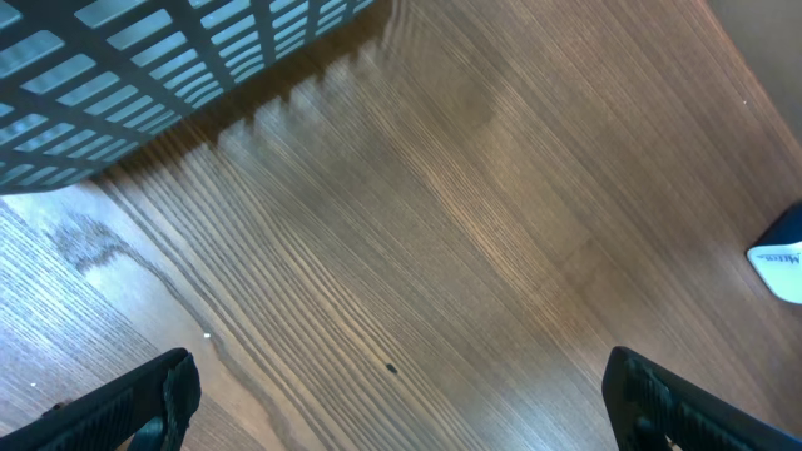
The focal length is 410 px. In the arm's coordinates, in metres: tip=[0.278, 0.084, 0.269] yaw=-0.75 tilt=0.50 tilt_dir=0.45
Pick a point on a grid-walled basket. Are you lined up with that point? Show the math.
Grid-walled basket: at (115, 64)
Where the gripper would land: (338, 264)
Gap right in the image ≈ -0.110 m
Gap up in the image ≈ 0.104 m
Image right, in the arm's axes = (cos(yaw), sin(yaw)) = (cos(-0.75), sin(-0.75)) = (0.732, -0.682)
Image up, in the arm's axes = (-sin(yaw), cos(yaw)) = (0.682, 0.732)
Move = gap right × image right + gap up × image up = -0.110 × (0.732, -0.682) + 0.104 × (0.682, 0.732) = (-0.010, 0.151) m
New position = tip + move = (0.278, 0.084) + (-0.010, 0.151) = (0.268, 0.235) m
Distance to move = √((-0.010)² + 0.151²) = 0.151 m
Lined up (within 0.02 m)? 0.151 ≥ 0.02, so no
